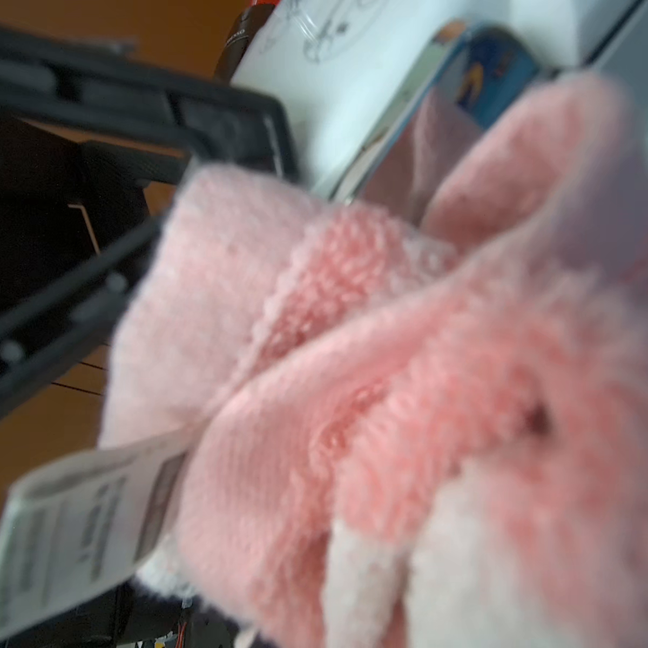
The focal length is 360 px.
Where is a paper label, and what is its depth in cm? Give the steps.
Pixel: (89, 511)
Edge pixels: (46, 465), (104, 591)
Size in the image = sqrt((104 - 46)^2 + (591 - 465)^2) = 139 px
Actual size: about 2.2 cm
Depth = focal length * actual size / size in the image = 360 * 2.2 / 139 = 5.7 cm
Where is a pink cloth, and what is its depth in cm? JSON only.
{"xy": [453, 408], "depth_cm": 4.8}
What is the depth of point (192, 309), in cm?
5.8
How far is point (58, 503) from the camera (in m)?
0.05
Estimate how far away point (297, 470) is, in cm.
5.5
